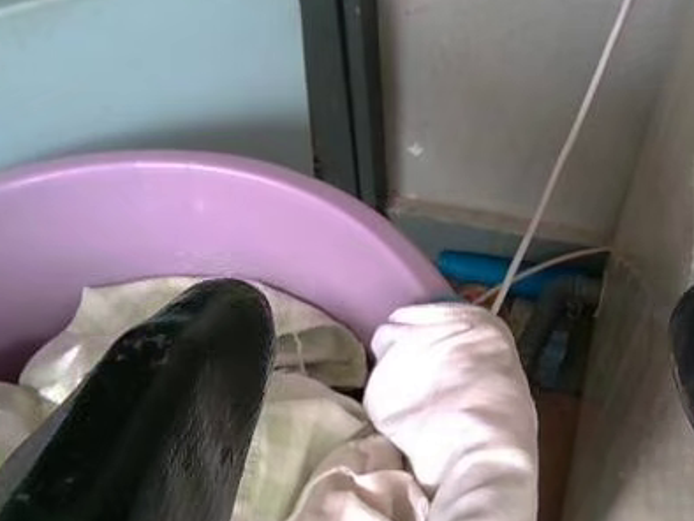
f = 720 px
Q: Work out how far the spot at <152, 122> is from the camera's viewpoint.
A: 425 millimetres.
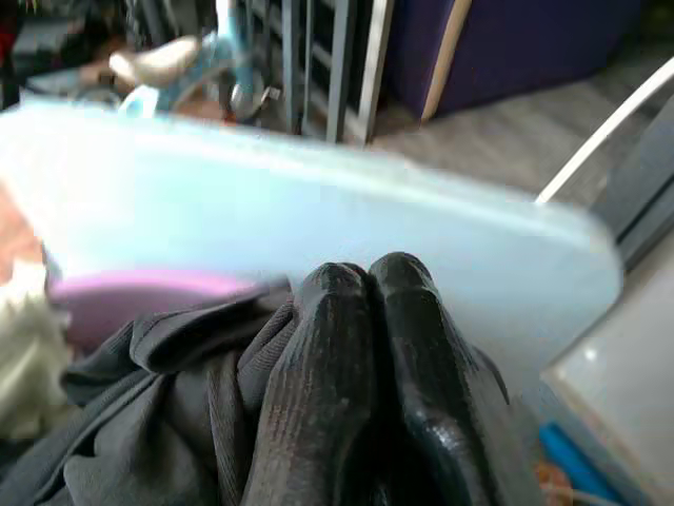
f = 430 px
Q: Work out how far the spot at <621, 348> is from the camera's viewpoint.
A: 621 millimetres.
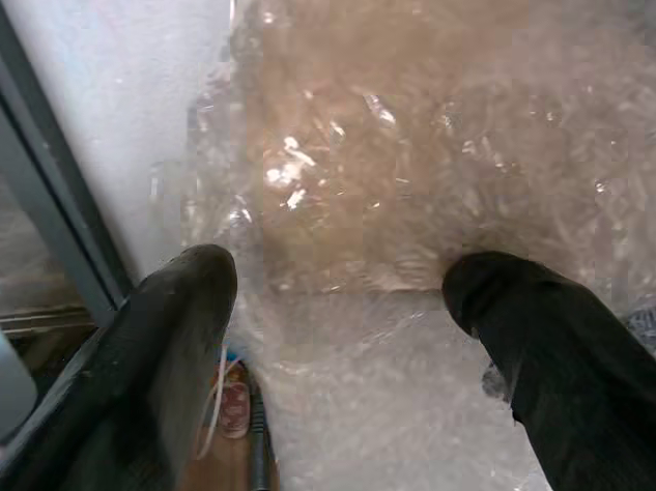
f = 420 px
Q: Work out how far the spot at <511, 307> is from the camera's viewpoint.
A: 82 millimetres.
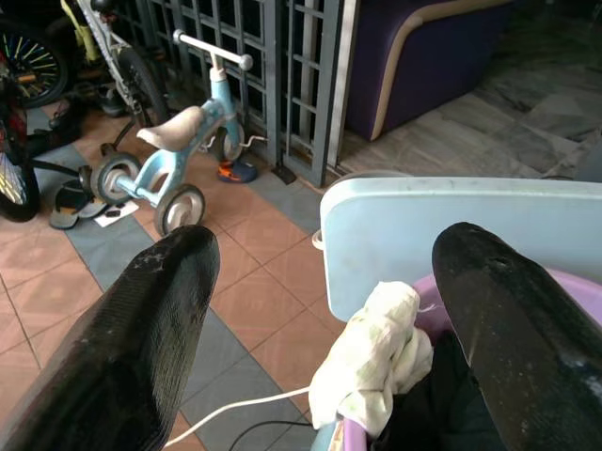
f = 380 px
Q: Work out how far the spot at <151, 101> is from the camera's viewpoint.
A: 1240 millimetres.
